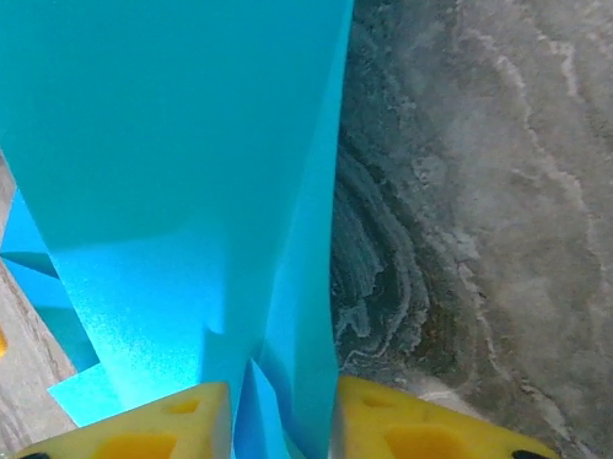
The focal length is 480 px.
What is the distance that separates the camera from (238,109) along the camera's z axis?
0.309 ft

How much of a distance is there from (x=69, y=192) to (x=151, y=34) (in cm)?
3.9

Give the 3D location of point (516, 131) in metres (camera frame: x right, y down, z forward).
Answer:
(0.035, -0.017, 0.083)

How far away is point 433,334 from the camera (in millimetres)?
100

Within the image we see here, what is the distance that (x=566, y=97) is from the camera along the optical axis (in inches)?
3.04

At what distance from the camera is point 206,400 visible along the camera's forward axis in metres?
0.080

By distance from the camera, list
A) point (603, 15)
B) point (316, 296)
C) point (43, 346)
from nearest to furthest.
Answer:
point (603, 15), point (316, 296), point (43, 346)

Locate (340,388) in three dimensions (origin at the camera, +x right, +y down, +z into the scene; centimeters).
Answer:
(0.6, 2.8, 8.6)

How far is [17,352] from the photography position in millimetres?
272

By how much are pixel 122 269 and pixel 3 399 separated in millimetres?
279

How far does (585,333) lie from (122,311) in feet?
0.314

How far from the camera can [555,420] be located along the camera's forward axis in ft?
0.290

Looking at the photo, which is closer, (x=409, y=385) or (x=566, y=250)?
(x=566, y=250)

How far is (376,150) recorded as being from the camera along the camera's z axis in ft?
0.328

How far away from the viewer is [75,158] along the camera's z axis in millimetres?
100

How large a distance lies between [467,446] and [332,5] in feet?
0.248

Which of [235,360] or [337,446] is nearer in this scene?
[337,446]

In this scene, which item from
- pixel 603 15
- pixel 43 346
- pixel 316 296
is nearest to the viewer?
pixel 603 15

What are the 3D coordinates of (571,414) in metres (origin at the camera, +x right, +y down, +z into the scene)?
(0.046, 0.032, 0.086)

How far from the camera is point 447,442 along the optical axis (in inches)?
2.85
